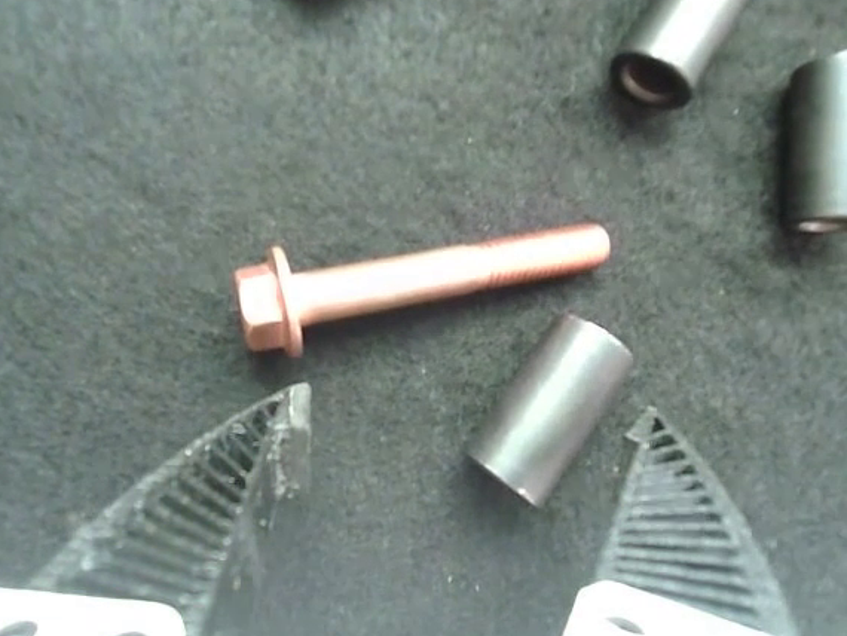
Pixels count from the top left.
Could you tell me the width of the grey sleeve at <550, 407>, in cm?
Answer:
1.9 centimeters.
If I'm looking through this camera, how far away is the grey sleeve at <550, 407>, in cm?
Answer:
13.7 centimeters.
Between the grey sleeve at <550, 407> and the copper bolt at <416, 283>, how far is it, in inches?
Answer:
1.5 inches.
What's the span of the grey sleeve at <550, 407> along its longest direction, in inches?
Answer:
1.5 inches.
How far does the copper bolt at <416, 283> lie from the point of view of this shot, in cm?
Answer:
14.7 centimeters.
